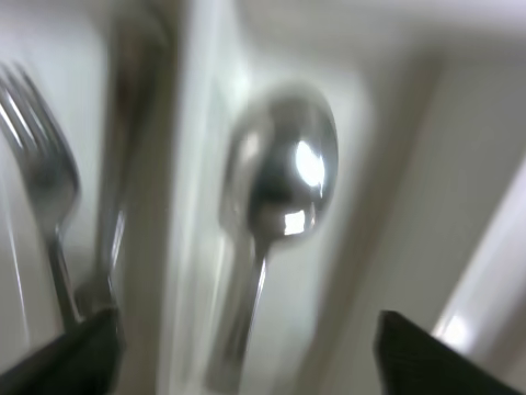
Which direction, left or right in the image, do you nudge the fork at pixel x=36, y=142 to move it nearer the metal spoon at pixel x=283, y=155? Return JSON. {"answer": "right"}
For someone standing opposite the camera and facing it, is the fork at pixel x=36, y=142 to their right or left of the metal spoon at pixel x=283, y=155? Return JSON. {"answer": "right"}
